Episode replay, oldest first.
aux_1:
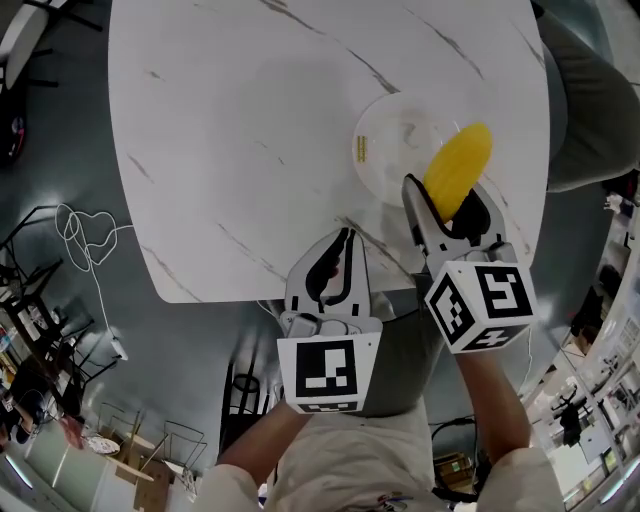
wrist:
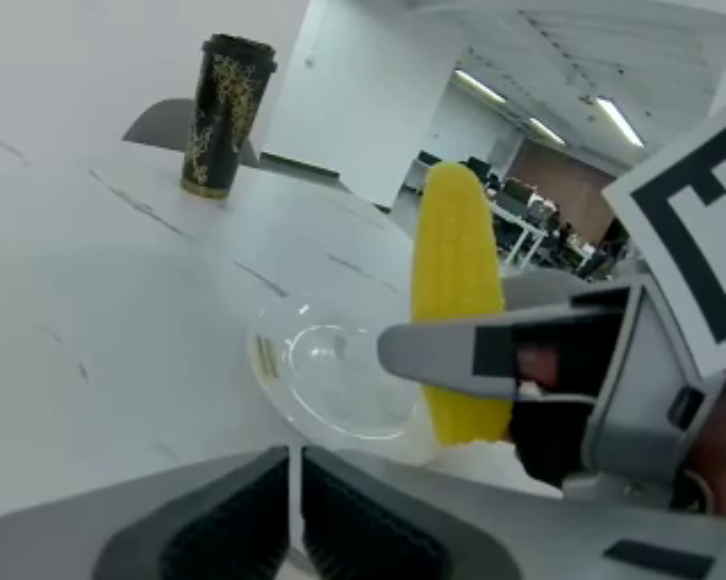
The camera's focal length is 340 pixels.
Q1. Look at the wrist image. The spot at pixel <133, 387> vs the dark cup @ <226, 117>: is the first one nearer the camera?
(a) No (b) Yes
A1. (b)

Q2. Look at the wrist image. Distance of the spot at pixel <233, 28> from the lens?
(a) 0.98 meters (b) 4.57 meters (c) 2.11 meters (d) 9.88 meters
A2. (a)

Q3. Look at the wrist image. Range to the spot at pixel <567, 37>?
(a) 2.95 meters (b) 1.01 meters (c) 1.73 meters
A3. (a)

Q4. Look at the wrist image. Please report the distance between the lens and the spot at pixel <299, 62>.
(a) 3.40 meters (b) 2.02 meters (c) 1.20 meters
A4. (a)

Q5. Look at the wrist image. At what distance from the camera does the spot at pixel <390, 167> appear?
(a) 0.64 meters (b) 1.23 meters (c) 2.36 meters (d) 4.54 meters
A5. (d)

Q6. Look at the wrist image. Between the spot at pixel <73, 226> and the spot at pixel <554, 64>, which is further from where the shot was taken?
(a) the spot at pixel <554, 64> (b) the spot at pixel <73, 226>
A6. (a)

